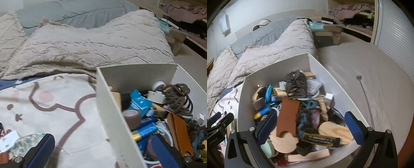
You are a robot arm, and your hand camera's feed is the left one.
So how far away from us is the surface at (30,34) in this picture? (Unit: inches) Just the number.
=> 20.7
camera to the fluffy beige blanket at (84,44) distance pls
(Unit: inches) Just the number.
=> 15.7
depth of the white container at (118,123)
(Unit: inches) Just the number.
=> 6.6
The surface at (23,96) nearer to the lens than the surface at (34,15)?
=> yes
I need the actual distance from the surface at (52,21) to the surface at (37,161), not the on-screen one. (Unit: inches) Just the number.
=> 28.8
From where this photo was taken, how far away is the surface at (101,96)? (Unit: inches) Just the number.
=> 9.2
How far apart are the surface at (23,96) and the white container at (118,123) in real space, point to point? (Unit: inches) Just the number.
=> 11.1
